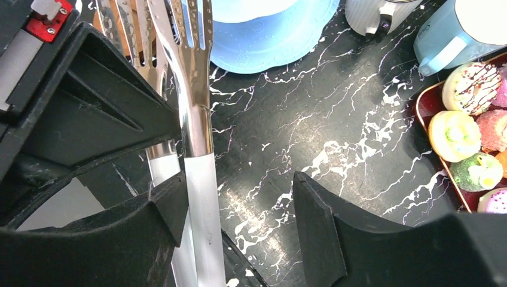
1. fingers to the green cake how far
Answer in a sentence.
Right now, the green cake is 34.8 centimeters from the gripper tips.
